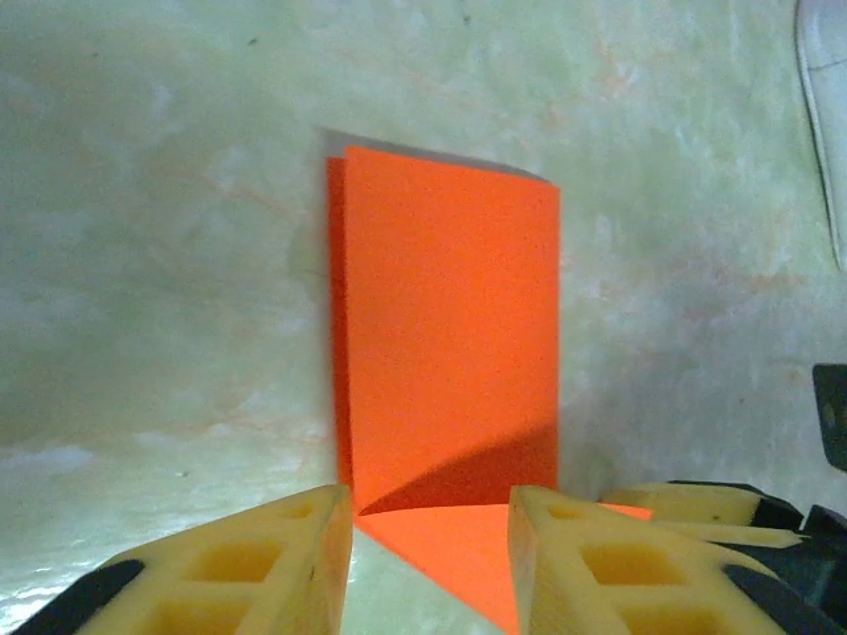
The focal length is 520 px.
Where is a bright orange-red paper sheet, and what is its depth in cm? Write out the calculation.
Pixel: (445, 250)
Opposite edges: (443, 163), (443, 586)
Size in pixels = 586 − 163 = 423 px
Real size ≈ 14.2 cm
Distance = focal length × real size / size in pixels = 520 × 14.2 / 423 = 17.5 cm
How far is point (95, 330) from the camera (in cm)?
11.2
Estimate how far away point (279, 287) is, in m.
0.138
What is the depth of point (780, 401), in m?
0.380
